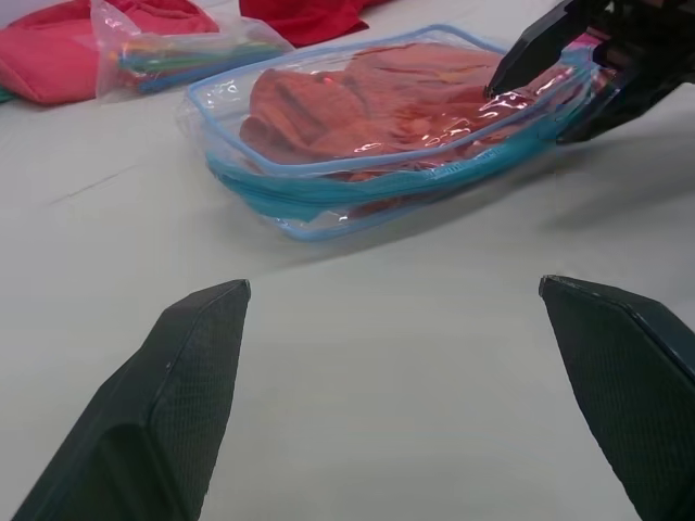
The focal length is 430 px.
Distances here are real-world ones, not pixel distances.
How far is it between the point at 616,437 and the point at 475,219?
0.559 feet

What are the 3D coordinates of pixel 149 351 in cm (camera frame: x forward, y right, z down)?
(6.6, -3.1, 1.4)

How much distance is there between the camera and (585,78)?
0.799 feet

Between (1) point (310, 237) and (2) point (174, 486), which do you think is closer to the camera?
(2) point (174, 486)

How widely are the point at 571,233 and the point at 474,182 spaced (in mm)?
65

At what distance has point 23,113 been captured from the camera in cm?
46.6

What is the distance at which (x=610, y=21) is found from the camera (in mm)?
208

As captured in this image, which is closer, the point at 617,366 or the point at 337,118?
the point at 617,366

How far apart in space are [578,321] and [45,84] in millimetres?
574

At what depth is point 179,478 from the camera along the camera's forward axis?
0.205ft

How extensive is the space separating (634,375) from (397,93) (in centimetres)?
24.4

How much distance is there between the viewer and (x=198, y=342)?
0.232ft

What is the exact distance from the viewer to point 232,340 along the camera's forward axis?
0.290 ft

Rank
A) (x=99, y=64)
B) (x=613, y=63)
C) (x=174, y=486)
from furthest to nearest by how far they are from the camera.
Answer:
1. (x=99, y=64)
2. (x=613, y=63)
3. (x=174, y=486)

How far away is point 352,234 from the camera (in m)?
0.24

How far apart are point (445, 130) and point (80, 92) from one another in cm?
43.7

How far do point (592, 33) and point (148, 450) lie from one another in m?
0.26

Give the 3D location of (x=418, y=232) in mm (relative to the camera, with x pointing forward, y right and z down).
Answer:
(232, 38, -16)

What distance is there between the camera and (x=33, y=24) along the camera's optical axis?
52.0cm

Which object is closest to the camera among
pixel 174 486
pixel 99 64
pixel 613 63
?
pixel 174 486

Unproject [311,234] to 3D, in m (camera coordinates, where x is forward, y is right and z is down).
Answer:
(0.235, -0.020, -0.015)

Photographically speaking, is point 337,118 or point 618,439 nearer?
point 618,439

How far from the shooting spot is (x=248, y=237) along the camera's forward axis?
24.5 centimetres
